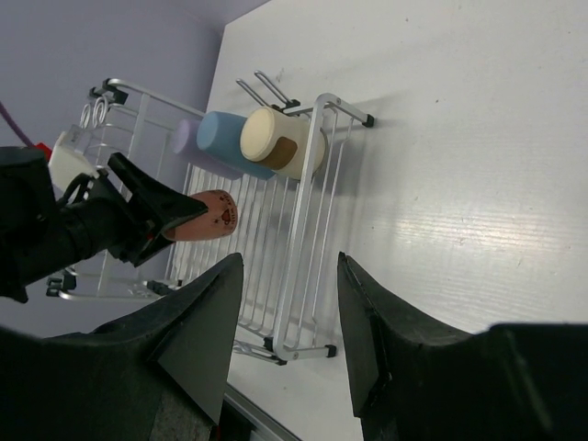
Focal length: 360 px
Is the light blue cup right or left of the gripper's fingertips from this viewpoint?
Left.
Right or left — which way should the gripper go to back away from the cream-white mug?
Right.
